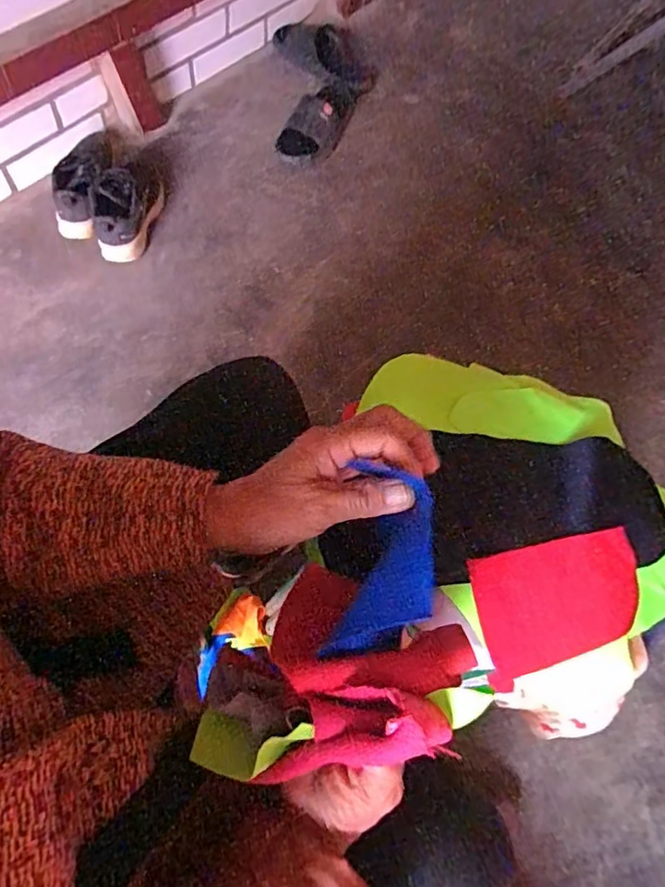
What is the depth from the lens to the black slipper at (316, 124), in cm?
120.2
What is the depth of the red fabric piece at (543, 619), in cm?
43.2
